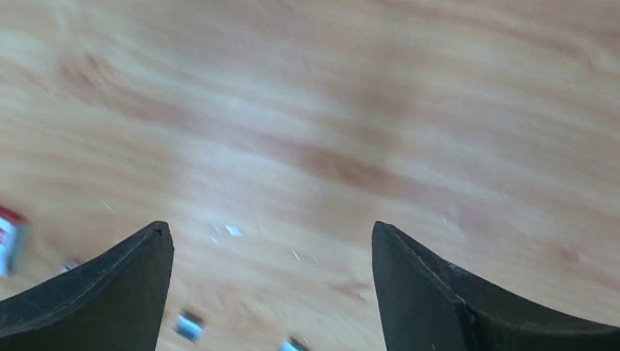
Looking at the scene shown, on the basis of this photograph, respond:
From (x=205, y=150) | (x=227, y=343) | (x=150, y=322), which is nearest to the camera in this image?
(x=150, y=322)

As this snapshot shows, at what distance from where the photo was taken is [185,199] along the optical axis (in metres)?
0.259

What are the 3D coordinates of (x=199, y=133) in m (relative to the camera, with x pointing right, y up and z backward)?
(-0.062, 0.023, -0.250)

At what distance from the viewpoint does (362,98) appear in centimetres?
23.6

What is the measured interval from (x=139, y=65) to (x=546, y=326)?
234 millimetres

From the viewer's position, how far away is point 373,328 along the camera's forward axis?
0.262 m

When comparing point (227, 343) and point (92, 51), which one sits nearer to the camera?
point (92, 51)

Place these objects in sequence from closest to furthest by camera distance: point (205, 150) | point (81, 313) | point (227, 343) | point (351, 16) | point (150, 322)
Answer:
point (81, 313)
point (150, 322)
point (351, 16)
point (205, 150)
point (227, 343)

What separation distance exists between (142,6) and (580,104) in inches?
8.93

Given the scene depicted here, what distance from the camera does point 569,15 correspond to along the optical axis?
218 mm

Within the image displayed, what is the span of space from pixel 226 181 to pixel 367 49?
10.3 cm

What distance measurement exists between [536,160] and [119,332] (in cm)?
21.0

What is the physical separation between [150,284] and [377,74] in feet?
0.522

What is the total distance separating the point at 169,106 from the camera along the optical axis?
0.814ft

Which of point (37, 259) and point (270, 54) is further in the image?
point (37, 259)

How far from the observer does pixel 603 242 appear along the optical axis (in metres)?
0.238

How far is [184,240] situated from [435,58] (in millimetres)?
170

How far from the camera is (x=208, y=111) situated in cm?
24.7

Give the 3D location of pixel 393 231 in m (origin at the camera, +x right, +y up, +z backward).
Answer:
(0.024, -0.016, -0.133)

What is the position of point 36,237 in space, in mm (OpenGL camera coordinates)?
(-176, -40, -276)

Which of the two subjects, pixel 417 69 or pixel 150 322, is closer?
pixel 150 322

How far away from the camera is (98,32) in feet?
0.801

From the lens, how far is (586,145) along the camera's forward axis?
0.751 feet
